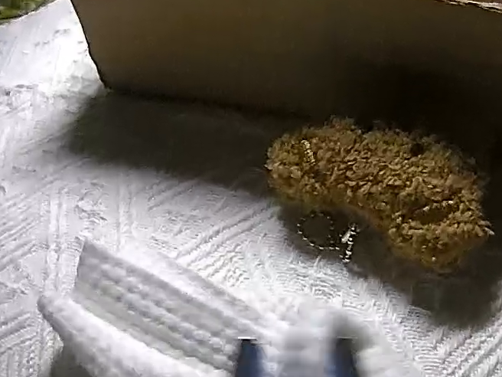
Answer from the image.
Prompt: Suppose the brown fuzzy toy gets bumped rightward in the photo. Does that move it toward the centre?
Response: no

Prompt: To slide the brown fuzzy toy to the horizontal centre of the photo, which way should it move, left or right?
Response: left

